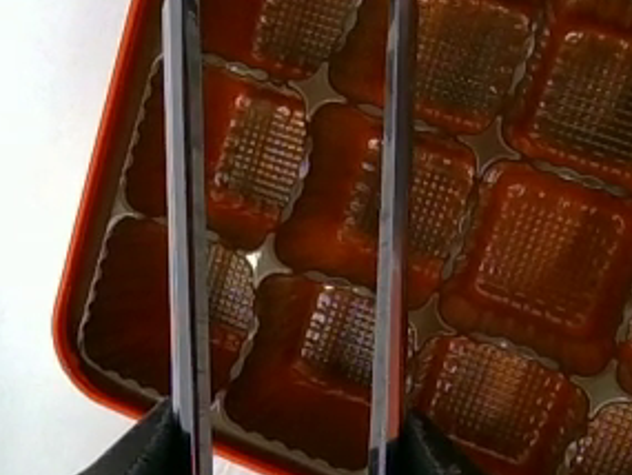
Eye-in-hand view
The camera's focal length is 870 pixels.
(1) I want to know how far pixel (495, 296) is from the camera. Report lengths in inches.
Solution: 9.4 in
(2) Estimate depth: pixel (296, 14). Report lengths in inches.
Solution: 9.5 in
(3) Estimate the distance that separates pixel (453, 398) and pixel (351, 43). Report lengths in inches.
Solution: 4.0 in
